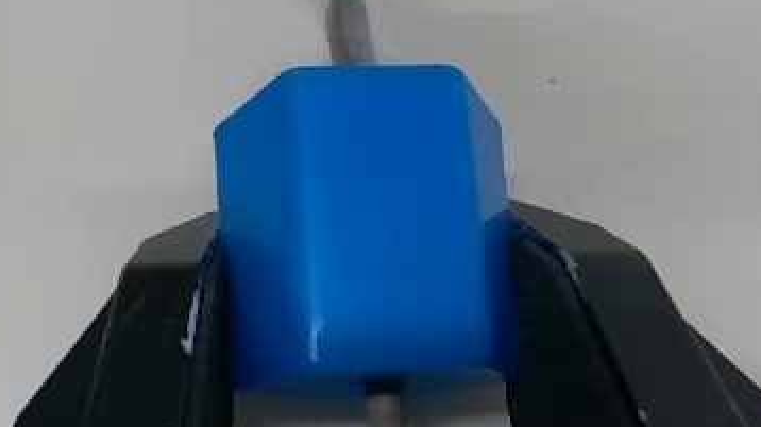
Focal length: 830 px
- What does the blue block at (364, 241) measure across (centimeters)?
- approx. 3.0 cm
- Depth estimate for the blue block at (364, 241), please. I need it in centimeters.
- approx. 7.8 cm
